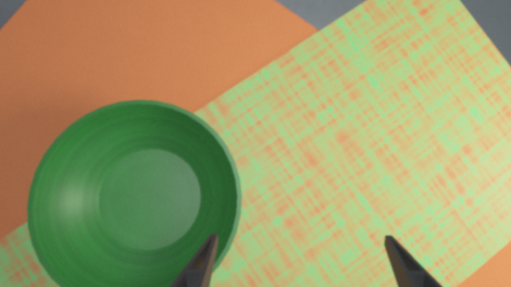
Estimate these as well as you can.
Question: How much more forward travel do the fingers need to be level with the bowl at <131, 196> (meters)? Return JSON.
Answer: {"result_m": 0.116}

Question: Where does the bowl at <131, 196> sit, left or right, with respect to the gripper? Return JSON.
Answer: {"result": "left"}

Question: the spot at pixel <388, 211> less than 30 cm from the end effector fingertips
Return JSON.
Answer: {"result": true}

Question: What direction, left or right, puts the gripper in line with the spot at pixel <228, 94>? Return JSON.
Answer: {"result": "left"}

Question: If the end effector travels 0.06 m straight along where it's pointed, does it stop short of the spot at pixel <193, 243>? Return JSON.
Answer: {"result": true}

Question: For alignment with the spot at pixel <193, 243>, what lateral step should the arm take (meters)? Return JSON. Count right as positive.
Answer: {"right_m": -0.069}

